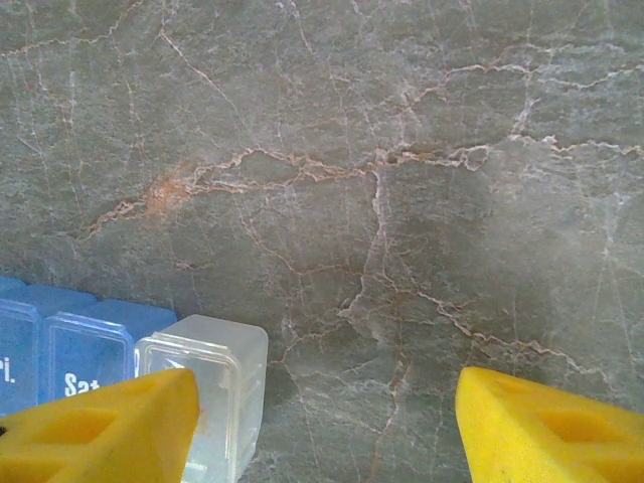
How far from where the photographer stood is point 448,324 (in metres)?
0.100

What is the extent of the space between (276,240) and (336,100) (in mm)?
40

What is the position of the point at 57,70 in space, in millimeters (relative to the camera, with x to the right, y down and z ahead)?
(-81, -51, 118)

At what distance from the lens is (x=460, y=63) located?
9.2cm

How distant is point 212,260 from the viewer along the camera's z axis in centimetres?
11.4

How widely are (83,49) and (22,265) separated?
73mm

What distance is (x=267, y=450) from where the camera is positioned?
118 millimetres

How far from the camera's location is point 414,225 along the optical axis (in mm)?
99

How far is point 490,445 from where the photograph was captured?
0.251 ft

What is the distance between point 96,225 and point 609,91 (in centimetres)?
14.2

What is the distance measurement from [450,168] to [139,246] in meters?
0.092

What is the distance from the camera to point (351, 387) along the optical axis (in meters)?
0.109

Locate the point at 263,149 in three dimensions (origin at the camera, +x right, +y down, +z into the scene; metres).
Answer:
(-0.017, -0.024, 0.106)

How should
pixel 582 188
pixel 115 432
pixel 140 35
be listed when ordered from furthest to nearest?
pixel 140 35 > pixel 582 188 > pixel 115 432

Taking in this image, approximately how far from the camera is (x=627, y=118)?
0.086 m

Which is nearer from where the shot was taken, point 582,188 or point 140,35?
point 582,188

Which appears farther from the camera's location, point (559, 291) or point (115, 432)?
point (559, 291)

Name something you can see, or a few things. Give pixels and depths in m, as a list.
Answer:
- table (404, 151): 0.098 m
